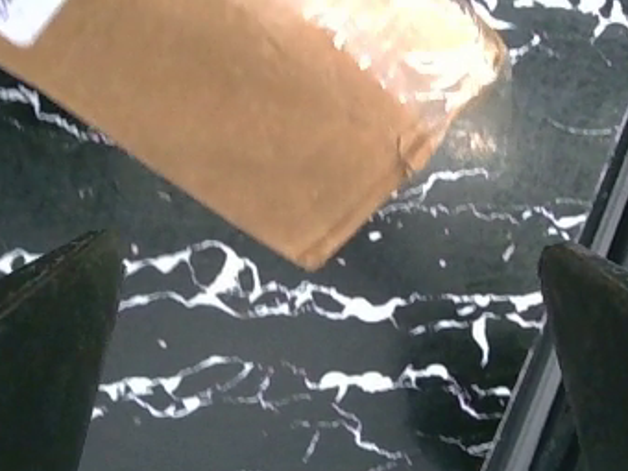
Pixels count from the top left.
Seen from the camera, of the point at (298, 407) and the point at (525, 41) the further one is the point at (298, 407).
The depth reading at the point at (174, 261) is 0.25 metres.
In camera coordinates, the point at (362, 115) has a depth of 0.16 metres.
